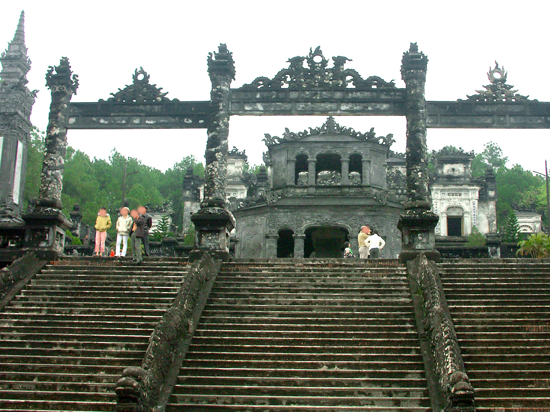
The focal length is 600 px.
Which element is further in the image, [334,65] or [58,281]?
[334,65]

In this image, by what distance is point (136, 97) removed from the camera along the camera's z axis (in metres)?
16.1

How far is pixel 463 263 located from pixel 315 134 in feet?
49.2

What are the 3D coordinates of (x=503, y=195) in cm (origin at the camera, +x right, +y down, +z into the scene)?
(2314, -104, 5962)

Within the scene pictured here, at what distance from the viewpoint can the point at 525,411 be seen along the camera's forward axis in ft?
25.3

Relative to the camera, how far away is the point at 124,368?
8785mm

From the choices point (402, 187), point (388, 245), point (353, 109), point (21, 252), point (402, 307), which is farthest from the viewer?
point (402, 187)

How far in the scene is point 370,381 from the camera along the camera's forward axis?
845 centimetres

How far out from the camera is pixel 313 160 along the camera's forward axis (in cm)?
2601

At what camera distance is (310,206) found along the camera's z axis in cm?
2454

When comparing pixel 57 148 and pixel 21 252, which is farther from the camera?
pixel 57 148

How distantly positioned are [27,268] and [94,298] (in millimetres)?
1937

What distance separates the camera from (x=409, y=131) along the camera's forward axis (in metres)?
15.0

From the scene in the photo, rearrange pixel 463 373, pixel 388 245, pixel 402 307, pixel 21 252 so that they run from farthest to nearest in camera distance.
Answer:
pixel 388 245
pixel 21 252
pixel 402 307
pixel 463 373

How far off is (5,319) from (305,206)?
15.2m

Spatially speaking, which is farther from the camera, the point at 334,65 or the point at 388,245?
the point at 388,245

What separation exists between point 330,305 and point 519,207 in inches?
1403

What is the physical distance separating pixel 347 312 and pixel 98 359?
159 inches

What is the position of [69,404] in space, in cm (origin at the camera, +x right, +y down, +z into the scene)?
(-275, 268, 840)

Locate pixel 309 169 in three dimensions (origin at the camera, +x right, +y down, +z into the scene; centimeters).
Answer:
(151, -158, 2588)

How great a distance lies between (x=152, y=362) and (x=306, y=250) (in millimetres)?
18451

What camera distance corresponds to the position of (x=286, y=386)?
8.47 metres

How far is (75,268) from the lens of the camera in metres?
12.5
